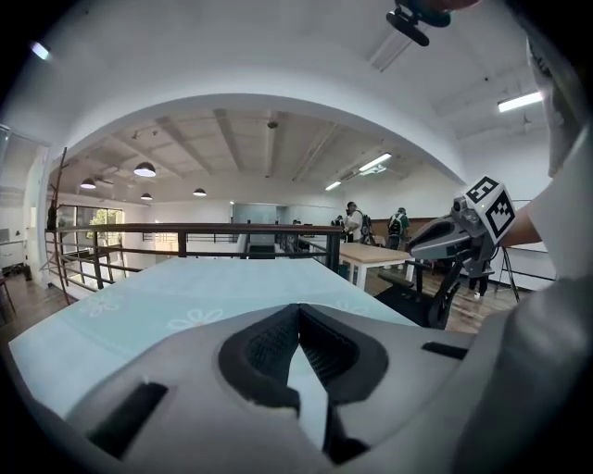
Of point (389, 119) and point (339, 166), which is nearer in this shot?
point (389, 119)

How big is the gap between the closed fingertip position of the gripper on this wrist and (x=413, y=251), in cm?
21.9

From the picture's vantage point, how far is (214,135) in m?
3.299

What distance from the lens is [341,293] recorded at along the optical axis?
0.468 meters

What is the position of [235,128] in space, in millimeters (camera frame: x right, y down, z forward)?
(-1670, -2977, 3162)

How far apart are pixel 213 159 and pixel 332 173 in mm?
4949

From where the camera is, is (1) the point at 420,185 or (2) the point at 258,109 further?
(1) the point at 420,185

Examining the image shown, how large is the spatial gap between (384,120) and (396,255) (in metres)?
1.533

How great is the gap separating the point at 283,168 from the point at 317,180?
1.545 metres

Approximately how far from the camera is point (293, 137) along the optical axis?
11.847 feet

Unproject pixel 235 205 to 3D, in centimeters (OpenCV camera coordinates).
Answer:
(-242.8, -122.1, 534.4)

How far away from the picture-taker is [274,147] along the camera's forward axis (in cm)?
416.8

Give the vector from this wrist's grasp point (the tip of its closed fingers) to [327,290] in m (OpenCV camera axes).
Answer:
(0.109, 0.152, 0.388)

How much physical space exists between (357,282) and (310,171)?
5.545 meters

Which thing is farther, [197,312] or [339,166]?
[339,166]

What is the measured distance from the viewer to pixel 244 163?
525.7 cm

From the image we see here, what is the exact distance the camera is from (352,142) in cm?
340.2

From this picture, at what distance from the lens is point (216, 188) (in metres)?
5.158

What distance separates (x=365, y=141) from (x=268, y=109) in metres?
3.374

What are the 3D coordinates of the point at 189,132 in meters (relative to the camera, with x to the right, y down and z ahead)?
(-3.049, -2.940, 2.896)

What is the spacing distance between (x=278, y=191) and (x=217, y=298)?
559.7 cm

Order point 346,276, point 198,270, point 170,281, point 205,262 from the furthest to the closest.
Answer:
point 346,276 > point 205,262 > point 198,270 > point 170,281

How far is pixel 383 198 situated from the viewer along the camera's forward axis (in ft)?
15.912

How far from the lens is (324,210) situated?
5808 mm

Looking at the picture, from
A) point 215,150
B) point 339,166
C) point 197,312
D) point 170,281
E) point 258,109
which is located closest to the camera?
point 197,312

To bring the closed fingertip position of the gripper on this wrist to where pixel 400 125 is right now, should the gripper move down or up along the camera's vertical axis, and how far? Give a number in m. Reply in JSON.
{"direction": "up", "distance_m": 1.450}

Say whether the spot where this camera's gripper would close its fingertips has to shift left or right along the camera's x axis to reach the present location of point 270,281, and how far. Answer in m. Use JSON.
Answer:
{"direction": "left", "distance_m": 0.115}
